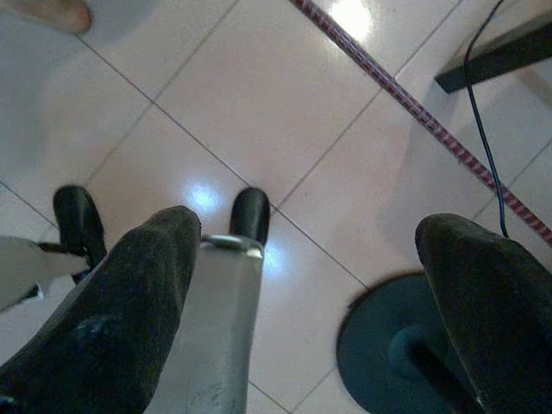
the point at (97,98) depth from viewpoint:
0.605 meters
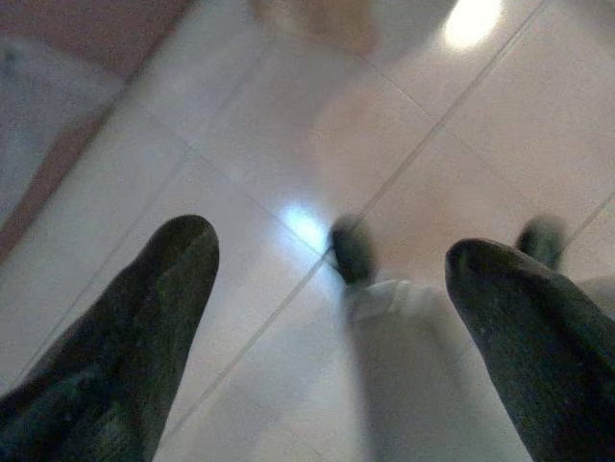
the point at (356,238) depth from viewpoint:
0.639 meters
